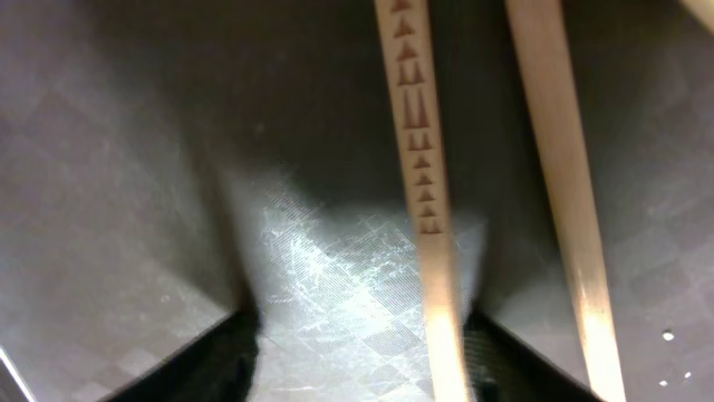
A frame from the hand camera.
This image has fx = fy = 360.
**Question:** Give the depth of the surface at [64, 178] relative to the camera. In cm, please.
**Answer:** 7.2 cm.

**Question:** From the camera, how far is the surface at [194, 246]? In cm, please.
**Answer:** 8.0 cm.

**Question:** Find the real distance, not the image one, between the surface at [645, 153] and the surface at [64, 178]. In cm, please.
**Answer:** 11.4 cm.

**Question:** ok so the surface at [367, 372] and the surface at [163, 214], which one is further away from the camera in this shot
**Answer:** The surface at [367, 372].

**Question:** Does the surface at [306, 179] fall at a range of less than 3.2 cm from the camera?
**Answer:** No.

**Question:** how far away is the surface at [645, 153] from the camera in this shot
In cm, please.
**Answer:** 6.9 cm.

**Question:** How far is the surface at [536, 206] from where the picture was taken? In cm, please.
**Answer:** 7.5 cm.

